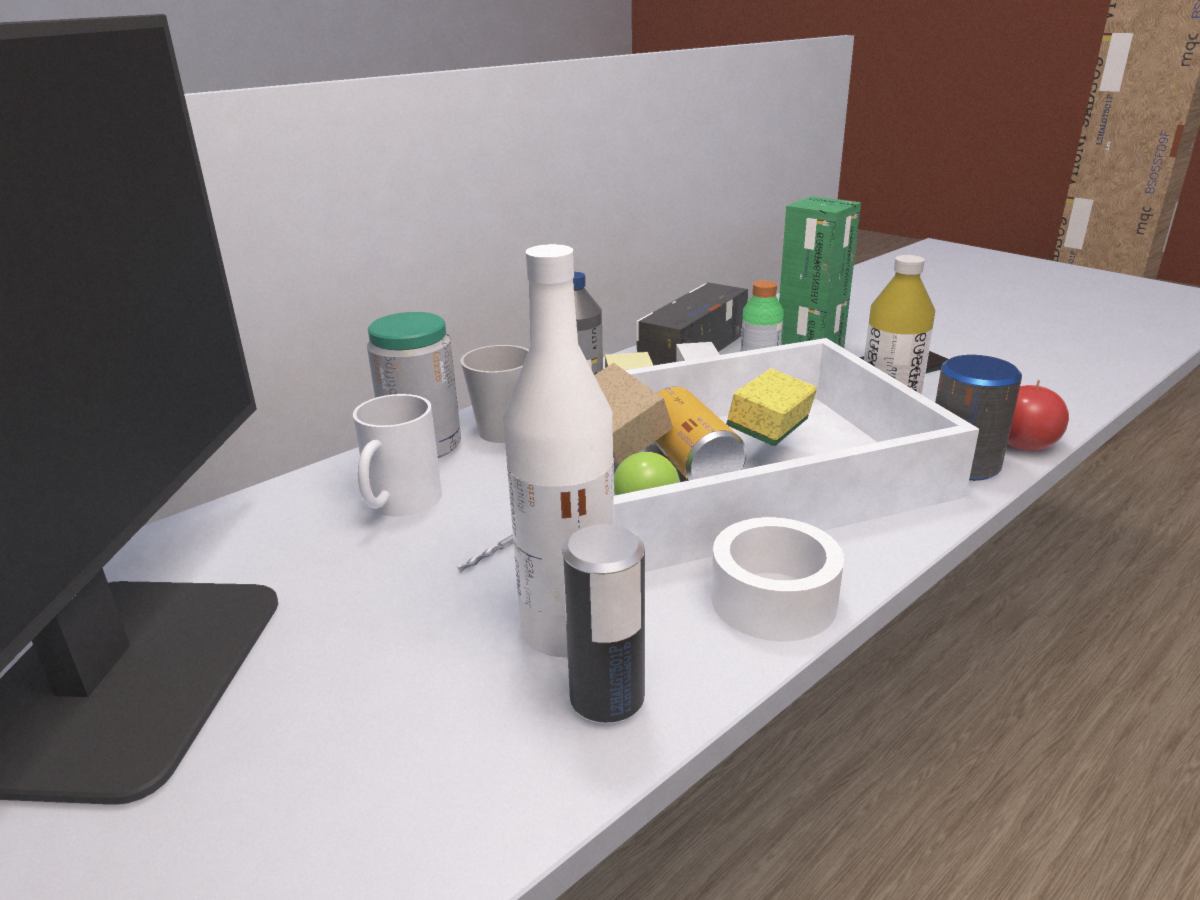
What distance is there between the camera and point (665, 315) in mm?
1138

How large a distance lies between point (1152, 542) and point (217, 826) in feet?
6.333

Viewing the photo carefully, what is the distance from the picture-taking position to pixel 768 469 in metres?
0.754

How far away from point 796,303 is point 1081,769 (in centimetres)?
85.2

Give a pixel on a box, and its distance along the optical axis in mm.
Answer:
(818,269), 1090 mm

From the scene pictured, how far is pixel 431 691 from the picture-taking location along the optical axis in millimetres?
630

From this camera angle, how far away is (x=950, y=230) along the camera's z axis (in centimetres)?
394.9

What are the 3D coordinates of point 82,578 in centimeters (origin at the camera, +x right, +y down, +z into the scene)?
(-35.5, 8.8, 59.6)

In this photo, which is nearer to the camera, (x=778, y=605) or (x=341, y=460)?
(x=778, y=605)

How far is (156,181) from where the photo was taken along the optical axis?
0.677m

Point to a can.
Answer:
[699,438]

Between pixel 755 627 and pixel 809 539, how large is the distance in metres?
0.093

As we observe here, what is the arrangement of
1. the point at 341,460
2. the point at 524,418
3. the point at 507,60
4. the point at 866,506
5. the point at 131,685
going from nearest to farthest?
the point at 524,418 → the point at 131,685 → the point at 866,506 → the point at 341,460 → the point at 507,60

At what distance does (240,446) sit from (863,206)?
372.7 cm

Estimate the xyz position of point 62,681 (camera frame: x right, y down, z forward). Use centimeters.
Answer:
(-37.9, 16.3, 61.3)

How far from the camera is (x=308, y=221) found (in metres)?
1.077

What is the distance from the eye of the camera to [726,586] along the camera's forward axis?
67.4cm

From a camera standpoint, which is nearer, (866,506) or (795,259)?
(866,506)

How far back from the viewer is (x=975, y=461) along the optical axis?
2.826 ft
